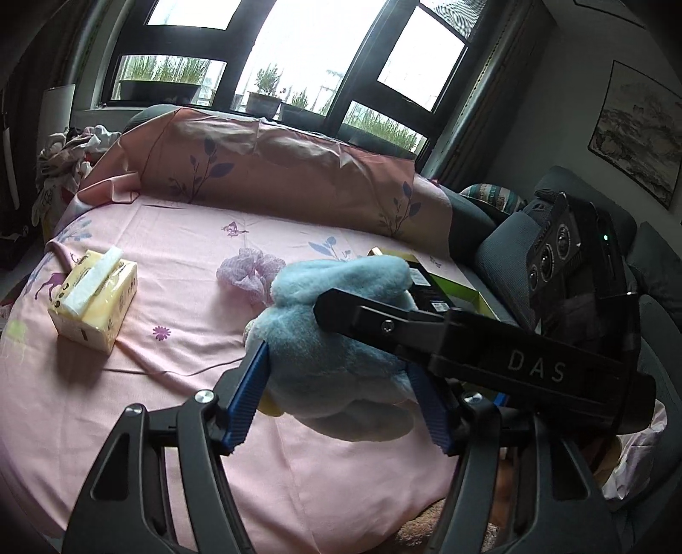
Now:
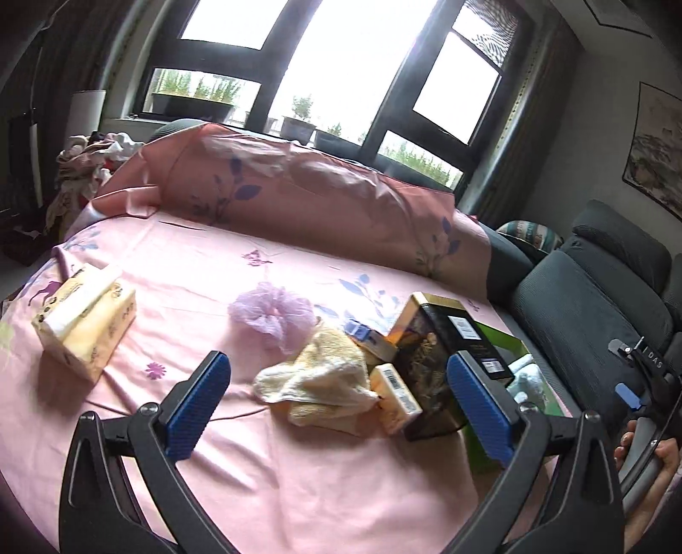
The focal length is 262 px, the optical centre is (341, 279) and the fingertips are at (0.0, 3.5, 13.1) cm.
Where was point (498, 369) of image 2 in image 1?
[445, 309]
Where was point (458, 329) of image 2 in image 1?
[411, 277]
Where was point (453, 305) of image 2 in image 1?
[409, 259]
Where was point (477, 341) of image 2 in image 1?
[427, 287]
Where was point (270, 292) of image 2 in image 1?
[251, 256]
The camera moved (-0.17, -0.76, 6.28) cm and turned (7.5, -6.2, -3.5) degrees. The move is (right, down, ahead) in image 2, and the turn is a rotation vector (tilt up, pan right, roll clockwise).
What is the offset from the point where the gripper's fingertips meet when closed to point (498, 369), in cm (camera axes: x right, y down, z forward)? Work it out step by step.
Match in image 1: (445, 309)
Lens distortion: too large to triangulate
Depth ≈ 22.8 cm
Right of the camera ≈ 16.4 cm
Down from the camera ≈ 9.5 cm
From the fingertips = (right, down, depth) − fingertips = (16.4, 9.5, 22.8) − (0.0, 3.5, 13.1) = (16.4, 6.0, 9.7) cm
Between the fingers? no
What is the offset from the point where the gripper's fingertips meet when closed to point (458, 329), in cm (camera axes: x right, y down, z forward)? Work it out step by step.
Match in image 1: (411, 277)
Lens distortion: too large to triangulate
Depth ≈ 27.2 cm
Right of the camera ≈ 13.2 cm
Down from the camera ≈ 5.7 cm
From the fingertips = (right, down, depth) − fingertips = (13.2, 5.7, 27.2) − (0.0, 3.5, 13.1) = (13.2, 2.2, 14.1) cm
Between the fingers? no
